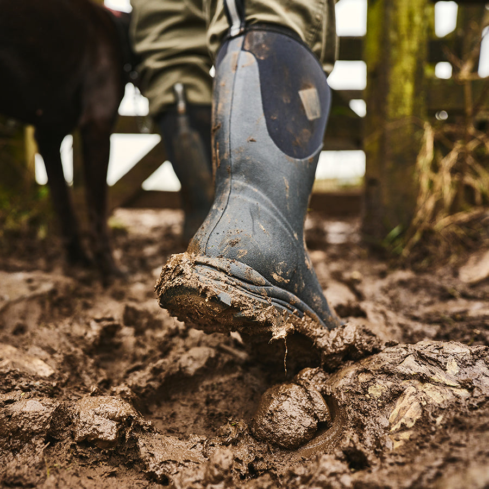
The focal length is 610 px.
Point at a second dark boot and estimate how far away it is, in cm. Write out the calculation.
Location: (189, 158)
Edges: (180, 83), (186, 244)
Size in the image = √((186 − 180)² + (244 − 83)²) = 161 px
Physical size ≈ 28.4 cm
Distance = focal length × physical size ÷ size in the image = 610 × 28.4 ÷ 161 = 107.6 cm
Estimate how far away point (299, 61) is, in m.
0.777
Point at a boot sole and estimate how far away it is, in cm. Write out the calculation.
Location: (231, 300)
Edges: (160, 277), (327, 329)
Size in the image = √((327 − 160)² + (329 − 277)²) = 175 px
Physical size ≈ 19.8 cm
Distance = focal length × physical size ÷ size in the image = 610 × 19.8 ÷ 175 = 69.0 cm
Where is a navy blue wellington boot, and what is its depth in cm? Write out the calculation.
Location: (257, 195)
Edges: (242, 332), (277, 30)
Size in the image = √((277 − 242)² + (332 − 30)²) = 304 px
Physical size ≈ 37.1 cm
Distance = focal length × physical size ÷ size in the image = 610 × 37.1 ÷ 304 = 74.4 cm
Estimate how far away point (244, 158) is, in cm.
74.5
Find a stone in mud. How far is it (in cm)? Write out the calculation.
Location: (289, 415)
Edges: (252, 429), (324, 402)
Size in the image = √((324 − 252)² + (429 − 402)²) = 77 px
Physical size ≈ 8.6 cm
Distance = focal length × physical size ÷ size in the image = 610 × 8.6 ÷ 77 = 68.1 cm
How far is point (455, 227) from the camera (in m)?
1.225
